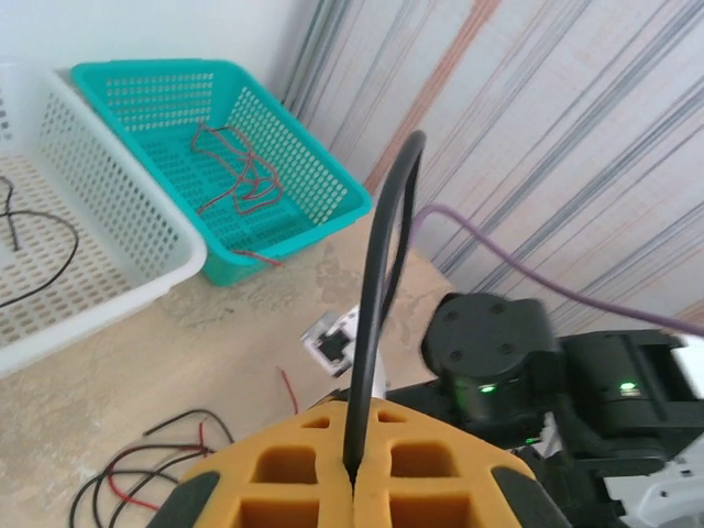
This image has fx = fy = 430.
**For this photo, is point column 465, row 482 or point column 558, row 488 closer to the camera?**
point column 465, row 482

**Quick one: depth of point column 199, row 111? Measure in centimetres. Just the number.**
69

**what is distance of point column 263, row 123 to the camera
Measure in centimetres. Just the number.**
68

